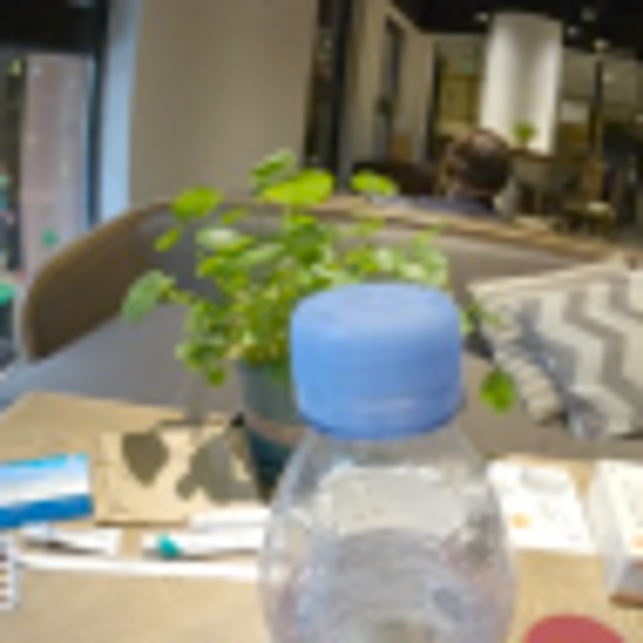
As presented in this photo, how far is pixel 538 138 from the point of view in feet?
15.91

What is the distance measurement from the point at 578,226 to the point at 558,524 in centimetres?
506.7

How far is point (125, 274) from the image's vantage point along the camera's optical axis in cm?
157.2

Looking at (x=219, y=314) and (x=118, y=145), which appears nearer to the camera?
(x=219, y=314)

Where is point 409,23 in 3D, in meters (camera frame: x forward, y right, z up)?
(5.465, 0.795, 3.092)

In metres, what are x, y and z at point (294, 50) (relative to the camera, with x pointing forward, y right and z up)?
(3.160, -0.191, 1.572)

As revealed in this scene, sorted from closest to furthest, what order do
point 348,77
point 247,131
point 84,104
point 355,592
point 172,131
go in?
point 355,592 < point 84,104 < point 172,131 < point 247,131 < point 348,77

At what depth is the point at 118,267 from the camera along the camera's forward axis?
1539 millimetres

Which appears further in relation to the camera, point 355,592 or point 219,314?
point 219,314

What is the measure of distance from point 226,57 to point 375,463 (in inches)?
101.47

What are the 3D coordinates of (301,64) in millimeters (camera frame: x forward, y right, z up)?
(3337, -156, 1563)

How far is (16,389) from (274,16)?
2.36 meters

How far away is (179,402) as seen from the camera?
1079 millimetres

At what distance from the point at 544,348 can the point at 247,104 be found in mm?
1976

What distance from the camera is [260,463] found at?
56.6 cm

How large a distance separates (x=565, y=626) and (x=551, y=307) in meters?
1.01

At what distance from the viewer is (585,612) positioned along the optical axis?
39.5cm

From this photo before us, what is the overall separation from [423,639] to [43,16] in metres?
1.76

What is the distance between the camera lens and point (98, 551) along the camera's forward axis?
438 mm

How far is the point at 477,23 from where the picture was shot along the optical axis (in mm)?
5500

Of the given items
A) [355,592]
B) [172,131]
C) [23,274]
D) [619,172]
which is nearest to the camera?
[355,592]

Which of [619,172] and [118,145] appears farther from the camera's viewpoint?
[619,172]

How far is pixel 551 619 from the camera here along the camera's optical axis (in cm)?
38.9
